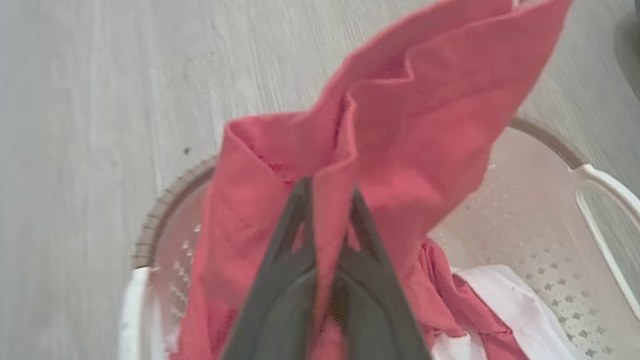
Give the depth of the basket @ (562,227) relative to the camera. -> 13.1 inches
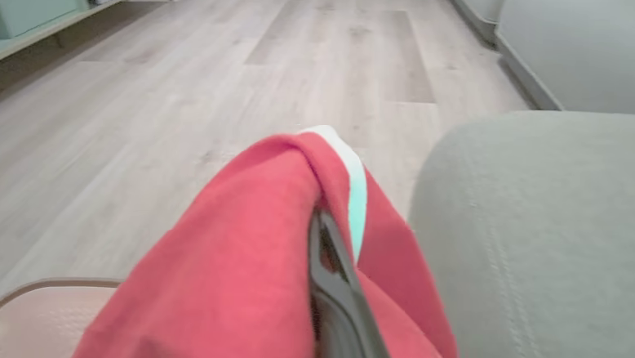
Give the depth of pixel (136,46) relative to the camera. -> 75.4 inches
